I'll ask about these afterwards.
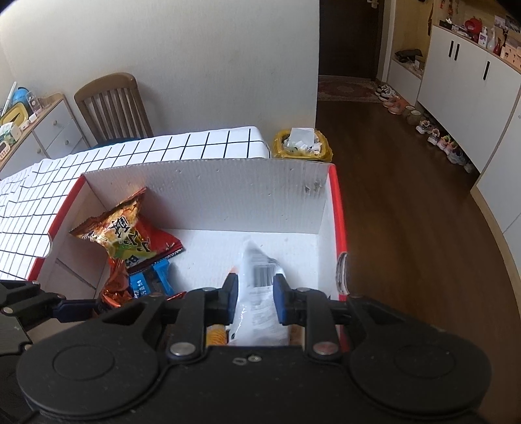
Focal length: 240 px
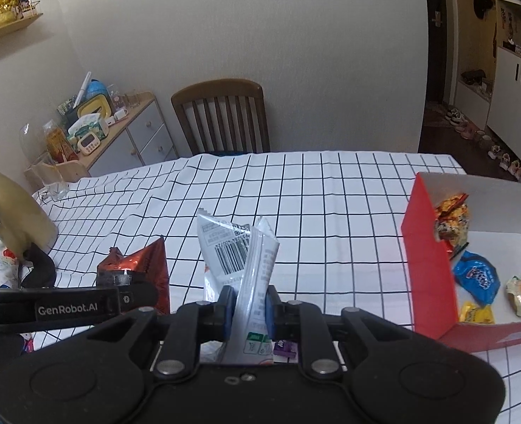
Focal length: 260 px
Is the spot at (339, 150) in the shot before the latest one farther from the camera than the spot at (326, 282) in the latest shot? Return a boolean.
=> True
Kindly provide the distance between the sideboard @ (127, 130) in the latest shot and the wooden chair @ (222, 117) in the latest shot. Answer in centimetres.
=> 40.4
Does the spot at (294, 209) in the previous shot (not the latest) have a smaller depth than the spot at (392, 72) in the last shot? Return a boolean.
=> True
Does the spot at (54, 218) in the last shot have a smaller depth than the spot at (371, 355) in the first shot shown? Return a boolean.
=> False
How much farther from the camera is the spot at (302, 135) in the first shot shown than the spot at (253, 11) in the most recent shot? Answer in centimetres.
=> 22.6
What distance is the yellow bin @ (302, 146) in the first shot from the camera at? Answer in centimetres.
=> 96.6
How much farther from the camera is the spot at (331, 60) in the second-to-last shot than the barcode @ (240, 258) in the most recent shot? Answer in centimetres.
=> 179.2
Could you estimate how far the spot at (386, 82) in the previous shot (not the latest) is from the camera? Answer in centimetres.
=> 190.8
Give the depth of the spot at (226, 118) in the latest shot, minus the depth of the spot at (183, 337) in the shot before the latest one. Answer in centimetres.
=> 99.4
